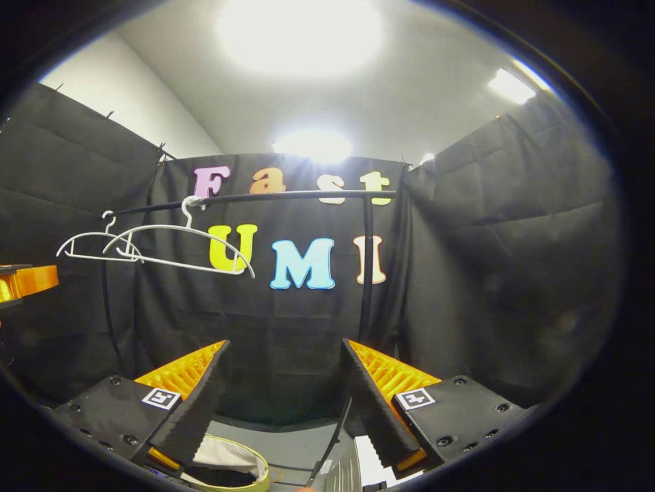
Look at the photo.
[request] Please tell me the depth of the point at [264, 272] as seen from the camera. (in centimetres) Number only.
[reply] 110.7
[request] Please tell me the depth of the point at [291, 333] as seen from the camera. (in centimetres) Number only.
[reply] 101.8
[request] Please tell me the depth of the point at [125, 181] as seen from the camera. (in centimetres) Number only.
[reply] 85.9
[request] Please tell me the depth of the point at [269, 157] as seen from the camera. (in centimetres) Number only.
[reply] 134.2
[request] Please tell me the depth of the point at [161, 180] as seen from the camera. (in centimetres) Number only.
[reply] 117.4
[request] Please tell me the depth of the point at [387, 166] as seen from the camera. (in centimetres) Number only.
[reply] 138.0
